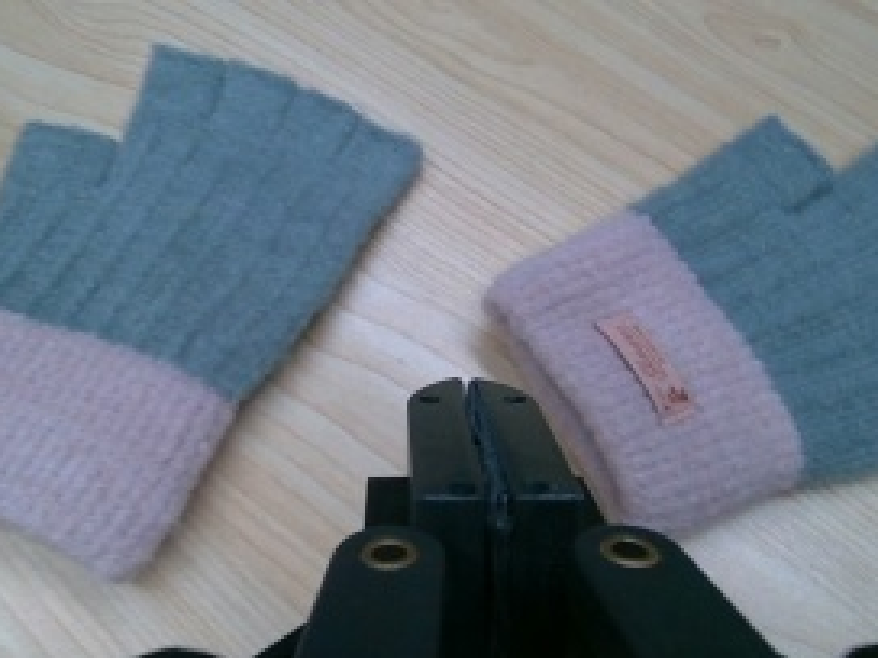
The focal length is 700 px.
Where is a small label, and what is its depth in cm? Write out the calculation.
Location: (666, 388)
Edges: (616, 318), (683, 417)
Size in pixels = √((683 − 616)² + (417 − 318)²) = 120 px
Physical size ≈ 3.0 cm
Depth = focal length × physical size ÷ size in pixels = 700 × 3.0 ÷ 120 = 17.5 cm
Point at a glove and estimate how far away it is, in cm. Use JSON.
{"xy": [156, 266], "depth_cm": 19.3}
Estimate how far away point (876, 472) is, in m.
0.186
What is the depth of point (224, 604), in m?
0.167
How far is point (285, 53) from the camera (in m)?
0.236
